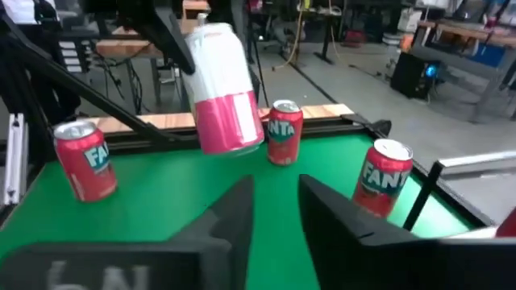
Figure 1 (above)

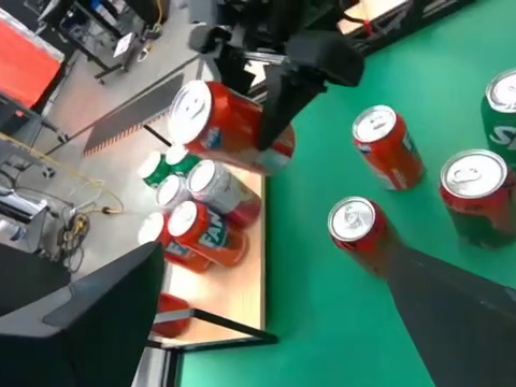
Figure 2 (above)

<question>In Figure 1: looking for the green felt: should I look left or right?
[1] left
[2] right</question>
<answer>[1]</answer>
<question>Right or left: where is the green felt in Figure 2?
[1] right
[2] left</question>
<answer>[1]</answer>
